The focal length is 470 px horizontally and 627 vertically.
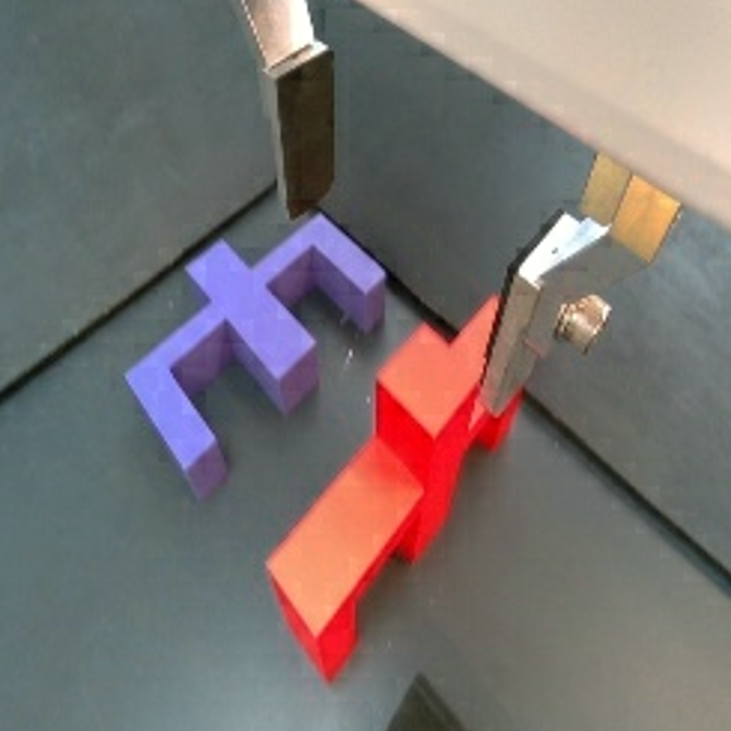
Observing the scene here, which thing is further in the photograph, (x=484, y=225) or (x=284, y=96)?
(x=484, y=225)

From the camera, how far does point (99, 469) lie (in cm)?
27.8

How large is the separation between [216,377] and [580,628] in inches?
9.48

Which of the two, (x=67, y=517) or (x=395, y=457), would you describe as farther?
(x=67, y=517)

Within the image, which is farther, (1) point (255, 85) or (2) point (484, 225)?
(1) point (255, 85)

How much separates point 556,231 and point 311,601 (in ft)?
0.427

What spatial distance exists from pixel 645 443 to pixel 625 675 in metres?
0.094

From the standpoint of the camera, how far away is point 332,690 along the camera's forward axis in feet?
0.733

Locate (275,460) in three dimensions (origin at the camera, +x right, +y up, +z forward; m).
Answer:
(-0.054, -0.043, 0.281)

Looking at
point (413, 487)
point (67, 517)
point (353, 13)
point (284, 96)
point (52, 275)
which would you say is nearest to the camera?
point (284, 96)

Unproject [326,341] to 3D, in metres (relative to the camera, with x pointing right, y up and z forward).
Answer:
(-0.027, 0.012, 0.324)

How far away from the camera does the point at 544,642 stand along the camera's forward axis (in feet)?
0.767

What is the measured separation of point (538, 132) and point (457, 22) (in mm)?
253

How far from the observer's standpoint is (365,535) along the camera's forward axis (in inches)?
7.42

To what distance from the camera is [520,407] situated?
11.78 inches

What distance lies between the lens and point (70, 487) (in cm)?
27.2

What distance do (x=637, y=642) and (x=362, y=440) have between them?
0.542ft

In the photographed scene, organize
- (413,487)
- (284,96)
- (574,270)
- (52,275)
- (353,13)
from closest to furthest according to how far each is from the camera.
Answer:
1. (574,270)
2. (284,96)
3. (413,487)
4. (52,275)
5. (353,13)

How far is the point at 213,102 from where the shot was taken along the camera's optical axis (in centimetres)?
36.6

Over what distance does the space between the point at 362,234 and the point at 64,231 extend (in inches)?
8.09

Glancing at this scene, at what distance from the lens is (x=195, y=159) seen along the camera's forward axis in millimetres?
359

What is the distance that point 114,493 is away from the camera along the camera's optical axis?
0.888ft

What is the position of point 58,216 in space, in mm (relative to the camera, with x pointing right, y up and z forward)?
(-205, 75, 309)
